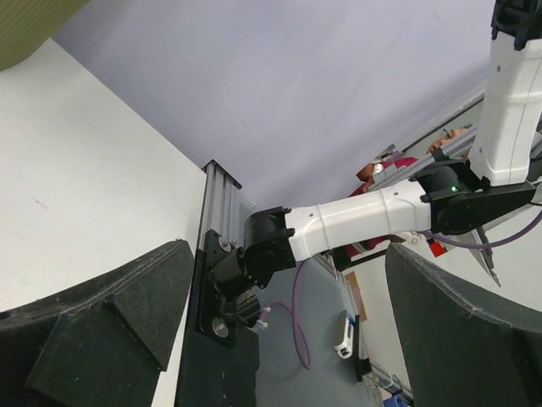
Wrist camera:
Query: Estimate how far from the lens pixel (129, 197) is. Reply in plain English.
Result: Seen from the camera, pixel (129, 197) lies at a depth of 531 mm.
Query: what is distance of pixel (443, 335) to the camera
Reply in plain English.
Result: The distance from the camera to pixel (443, 335) comes out to 84 mm.
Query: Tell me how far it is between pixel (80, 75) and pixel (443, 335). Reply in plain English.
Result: Pixel (80, 75) and pixel (443, 335) sit about 656 mm from each other.
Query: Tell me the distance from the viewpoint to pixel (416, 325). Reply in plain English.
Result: The range from the camera to pixel (416, 325) is 104 mm.
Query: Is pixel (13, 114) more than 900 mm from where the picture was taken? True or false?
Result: False.
